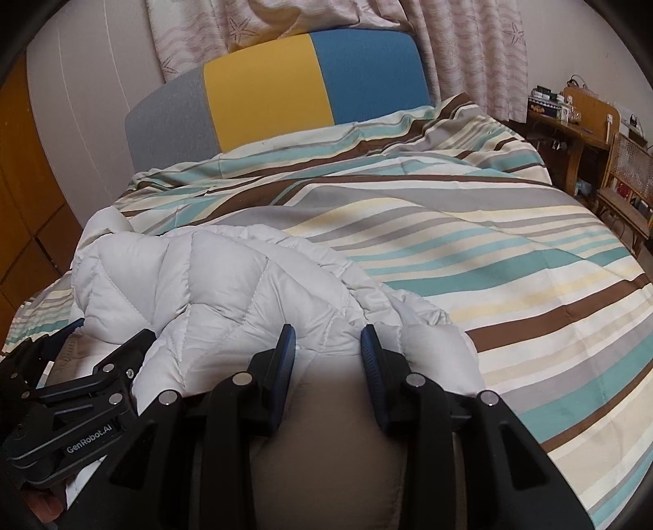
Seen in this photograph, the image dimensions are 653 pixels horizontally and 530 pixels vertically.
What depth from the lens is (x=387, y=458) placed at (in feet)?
0.21

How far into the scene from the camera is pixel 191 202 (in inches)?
16.24

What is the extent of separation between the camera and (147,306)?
0.12m

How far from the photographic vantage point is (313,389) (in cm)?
9.5

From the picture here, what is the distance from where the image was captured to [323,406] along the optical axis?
0.09 metres

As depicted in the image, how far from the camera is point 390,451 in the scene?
64mm

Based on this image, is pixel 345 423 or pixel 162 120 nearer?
pixel 345 423

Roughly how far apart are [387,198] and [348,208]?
0.04 m

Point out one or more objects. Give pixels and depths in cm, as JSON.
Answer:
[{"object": "striped bedspread", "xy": [490, 245], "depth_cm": 16.8}, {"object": "puffy pale-grey quilted jacket", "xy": [212, 285], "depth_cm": 11.0}]

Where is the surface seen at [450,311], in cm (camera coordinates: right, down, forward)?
(8.3, 2.5, 15.0)

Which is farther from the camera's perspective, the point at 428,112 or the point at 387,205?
the point at 428,112

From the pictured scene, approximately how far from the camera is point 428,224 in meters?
0.19

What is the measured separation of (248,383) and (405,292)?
0.324 ft

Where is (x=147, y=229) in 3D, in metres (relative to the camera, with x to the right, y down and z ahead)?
(-0.349, -0.088, 0.399)

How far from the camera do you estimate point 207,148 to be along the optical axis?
70.5 centimetres

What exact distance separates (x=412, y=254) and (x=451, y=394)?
136mm

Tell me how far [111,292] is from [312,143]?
0.72 metres

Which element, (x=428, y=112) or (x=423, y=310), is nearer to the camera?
(x=423, y=310)
